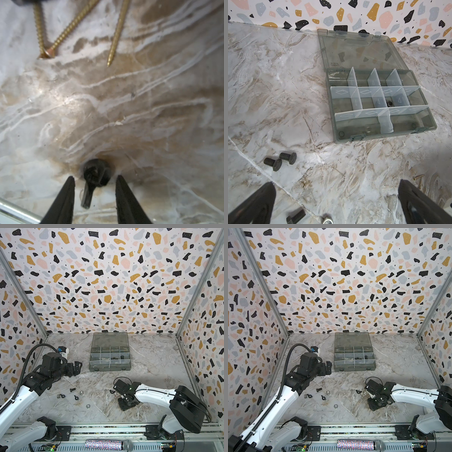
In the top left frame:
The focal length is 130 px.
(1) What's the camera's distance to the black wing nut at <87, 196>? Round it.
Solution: 4 inches
